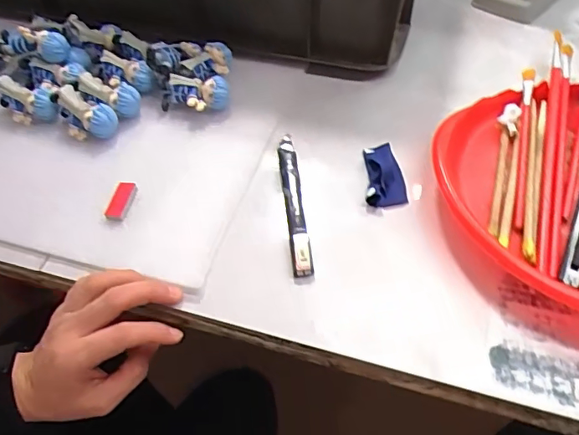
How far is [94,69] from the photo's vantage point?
0.488 m

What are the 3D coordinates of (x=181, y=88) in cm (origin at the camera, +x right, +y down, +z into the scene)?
(-9.6, -11.6, 45.4)

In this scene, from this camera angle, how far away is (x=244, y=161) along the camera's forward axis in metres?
0.433

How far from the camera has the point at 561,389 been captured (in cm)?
30.8

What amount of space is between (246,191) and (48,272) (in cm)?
16.2

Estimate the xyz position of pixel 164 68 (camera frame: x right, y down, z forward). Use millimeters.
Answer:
(-114, -136, 461)

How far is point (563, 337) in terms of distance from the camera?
329 millimetres

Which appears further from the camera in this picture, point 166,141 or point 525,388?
point 166,141

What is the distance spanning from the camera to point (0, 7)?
575 mm

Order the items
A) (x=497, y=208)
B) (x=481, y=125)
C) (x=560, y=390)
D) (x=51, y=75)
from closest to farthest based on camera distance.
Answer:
(x=560, y=390)
(x=497, y=208)
(x=481, y=125)
(x=51, y=75)

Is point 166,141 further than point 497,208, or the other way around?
point 166,141

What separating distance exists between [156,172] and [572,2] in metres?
0.484

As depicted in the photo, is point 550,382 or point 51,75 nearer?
point 550,382

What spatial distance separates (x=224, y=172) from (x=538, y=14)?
38.6 cm

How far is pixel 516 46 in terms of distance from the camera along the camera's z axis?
1.762 feet

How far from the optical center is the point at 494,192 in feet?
1.298

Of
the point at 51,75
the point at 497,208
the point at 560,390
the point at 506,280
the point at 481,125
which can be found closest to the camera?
the point at 560,390

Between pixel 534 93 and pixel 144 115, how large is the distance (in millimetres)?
352

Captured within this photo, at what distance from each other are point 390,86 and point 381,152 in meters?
0.095

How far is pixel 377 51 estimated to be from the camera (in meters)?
0.471

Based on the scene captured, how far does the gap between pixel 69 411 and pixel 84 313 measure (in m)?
0.068

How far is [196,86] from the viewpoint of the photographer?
452mm

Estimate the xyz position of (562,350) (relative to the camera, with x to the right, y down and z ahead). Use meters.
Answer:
(0.174, 0.085, 0.322)
